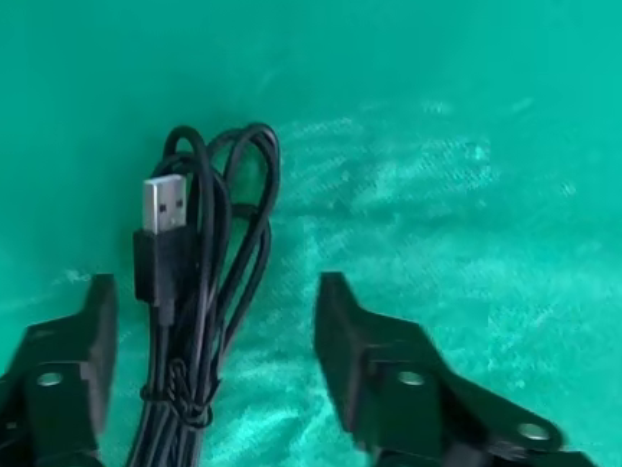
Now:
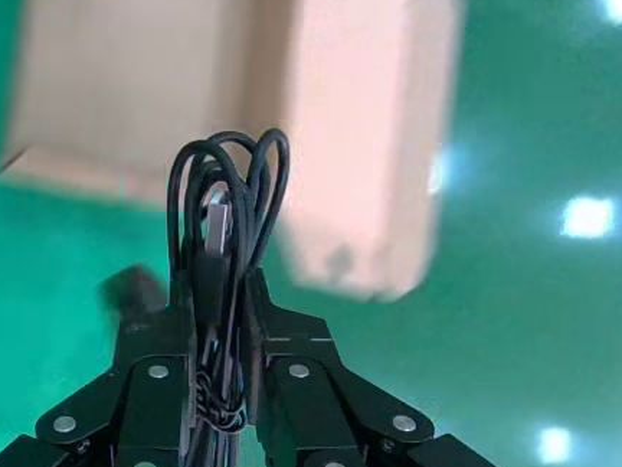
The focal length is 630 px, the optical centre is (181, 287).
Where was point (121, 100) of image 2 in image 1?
out of view
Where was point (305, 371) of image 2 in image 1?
on the gripper
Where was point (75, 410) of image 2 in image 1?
on the gripper
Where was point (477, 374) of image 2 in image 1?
out of view
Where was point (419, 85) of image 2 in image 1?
out of view
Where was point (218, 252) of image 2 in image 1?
moved
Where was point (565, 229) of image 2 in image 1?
out of view
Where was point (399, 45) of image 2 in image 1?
out of view
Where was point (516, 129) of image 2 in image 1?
out of view
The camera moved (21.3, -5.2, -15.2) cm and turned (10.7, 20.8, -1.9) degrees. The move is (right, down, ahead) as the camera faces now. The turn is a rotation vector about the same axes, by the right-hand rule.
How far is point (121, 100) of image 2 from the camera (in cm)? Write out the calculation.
Match in image 1: out of view, so can't triangulate
Depth by eye ≈ 39.8 cm
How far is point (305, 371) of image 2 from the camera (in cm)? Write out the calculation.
Match in image 1: it moves with the camera, so can't triangulate
Depth by eye ≈ 11.5 cm
